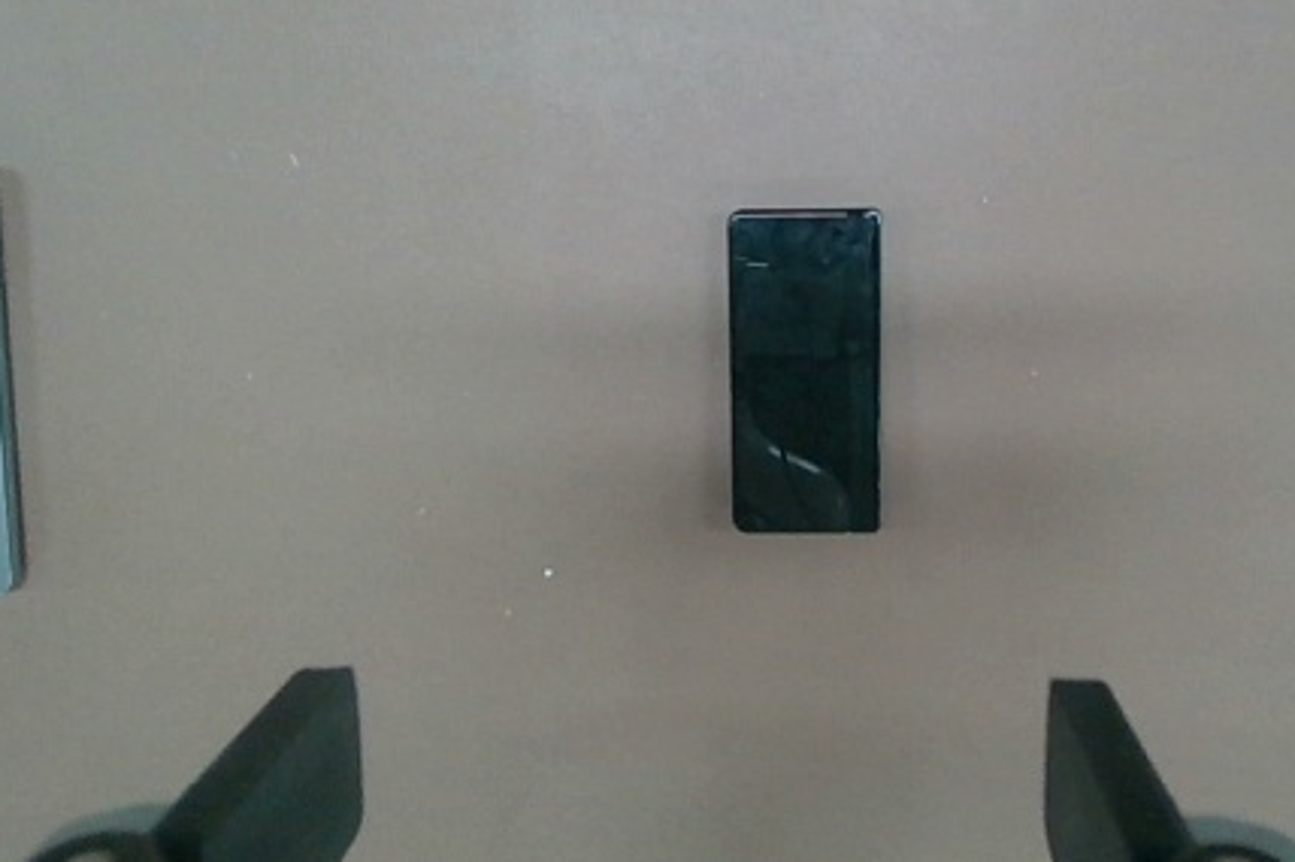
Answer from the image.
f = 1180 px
Operator: How wide should I open the fingers to get around the object at (x=809, y=373) (inches)? Round it. Write numbers in words.
Robot: three inches
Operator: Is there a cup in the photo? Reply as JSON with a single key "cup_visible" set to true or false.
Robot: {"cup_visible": false}
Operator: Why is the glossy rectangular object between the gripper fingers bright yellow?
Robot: It isn't yellow; the glossy rectangular object is black.
Operator: Before I go further, how long is the object at (x=809, y=373) (inches)? Round it. Write numbers in words.
Robot: six inches
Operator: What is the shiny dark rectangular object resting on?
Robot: It is resting on a plain greyish-brown surface.
